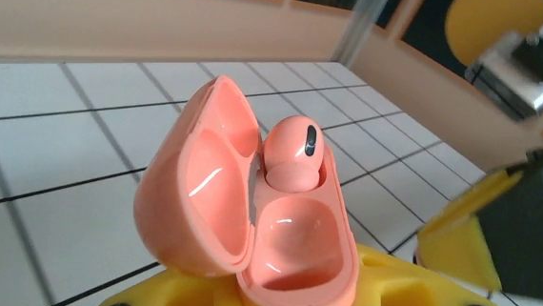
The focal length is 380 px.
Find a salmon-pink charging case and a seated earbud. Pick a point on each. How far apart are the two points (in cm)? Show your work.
Salmon-pink charging case: pixel (292, 262), depth ≈ 7.0 cm
Seated earbud: pixel (292, 148), depth ≈ 8.7 cm
Gap across the image ≈ 2.0 cm
Depth gap = 8.7 − 7.0 = 1.7 cm
Straight-line distance = √(gap across the image² + depth gap²) = √(2.0² + 1.7²) = 2.6 cm
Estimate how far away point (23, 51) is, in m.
0.459
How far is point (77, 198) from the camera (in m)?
0.312
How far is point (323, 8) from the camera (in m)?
0.801
